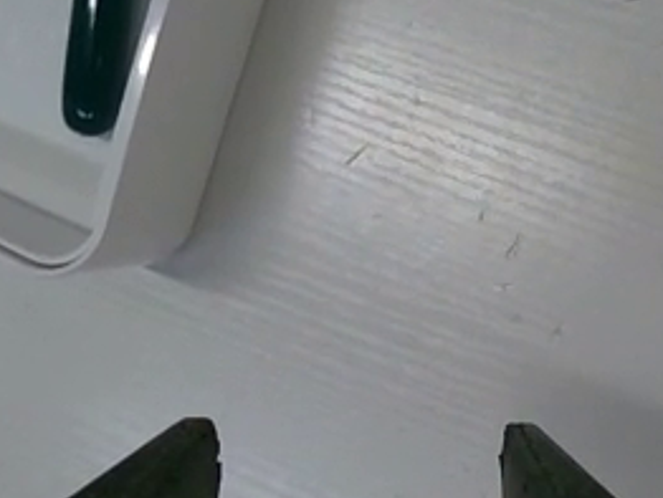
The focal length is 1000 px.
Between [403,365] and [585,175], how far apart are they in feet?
0.216

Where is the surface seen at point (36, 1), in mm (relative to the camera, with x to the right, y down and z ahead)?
(-82, -69, 287)

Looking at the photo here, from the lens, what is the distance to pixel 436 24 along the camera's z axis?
9.71 inches

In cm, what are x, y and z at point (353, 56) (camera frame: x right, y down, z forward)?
(0.6, -4.8, 25.5)

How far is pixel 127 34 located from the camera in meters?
0.270

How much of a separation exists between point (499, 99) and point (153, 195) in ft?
0.291

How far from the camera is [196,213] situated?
27.3 cm

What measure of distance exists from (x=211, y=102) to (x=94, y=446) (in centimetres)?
10.8

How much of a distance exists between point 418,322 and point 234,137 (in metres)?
0.071

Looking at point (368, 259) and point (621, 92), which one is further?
point (368, 259)

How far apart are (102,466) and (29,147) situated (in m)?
0.094

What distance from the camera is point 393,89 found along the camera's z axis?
25.1 cm

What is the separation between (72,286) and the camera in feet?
0.962

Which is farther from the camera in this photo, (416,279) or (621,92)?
(416,279)

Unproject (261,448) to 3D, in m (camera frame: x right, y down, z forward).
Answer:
(-0.019, 0.055, 0.270)

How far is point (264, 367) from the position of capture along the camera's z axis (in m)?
0.269

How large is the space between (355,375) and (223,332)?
0.040 m

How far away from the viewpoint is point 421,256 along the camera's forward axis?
250 millimetres

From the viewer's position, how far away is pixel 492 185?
242 mm

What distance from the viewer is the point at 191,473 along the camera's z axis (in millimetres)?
133
